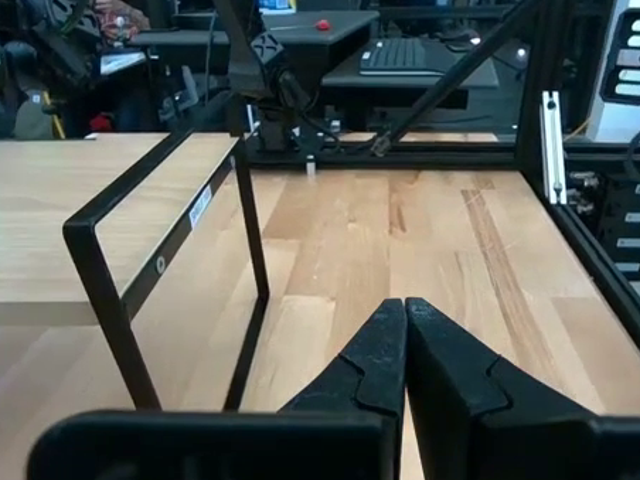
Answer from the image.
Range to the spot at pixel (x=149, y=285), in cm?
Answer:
19.4 centimeters
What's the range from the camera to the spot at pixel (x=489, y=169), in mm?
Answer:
651 millimeters
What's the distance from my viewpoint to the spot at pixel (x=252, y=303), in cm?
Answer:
41.1 centimeters
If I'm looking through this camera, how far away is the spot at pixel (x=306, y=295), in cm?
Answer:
41.7 centimeters
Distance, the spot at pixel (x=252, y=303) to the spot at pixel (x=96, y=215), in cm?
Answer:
26.0 centimeters
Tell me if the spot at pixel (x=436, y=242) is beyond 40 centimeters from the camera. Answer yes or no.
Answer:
yes
